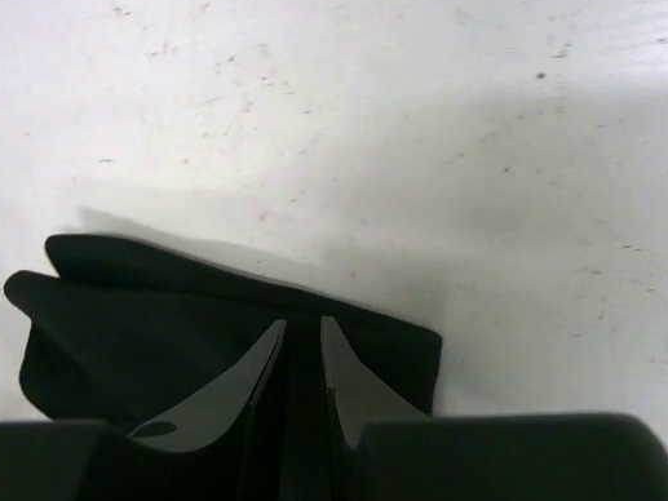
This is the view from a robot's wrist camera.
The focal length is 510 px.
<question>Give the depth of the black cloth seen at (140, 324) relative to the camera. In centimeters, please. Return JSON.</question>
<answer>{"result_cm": 21.0}</answer>
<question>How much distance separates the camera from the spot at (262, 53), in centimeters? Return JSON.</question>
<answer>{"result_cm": 16.8}</answer>
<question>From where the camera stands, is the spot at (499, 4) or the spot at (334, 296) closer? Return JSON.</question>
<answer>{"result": "spot at (499, 4)"}</answer>
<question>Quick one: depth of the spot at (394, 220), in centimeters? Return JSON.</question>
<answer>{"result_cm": 15.1}</answer>
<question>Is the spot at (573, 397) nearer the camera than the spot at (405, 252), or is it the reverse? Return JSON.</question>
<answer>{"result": "spot at (573, 397)"}</answer>
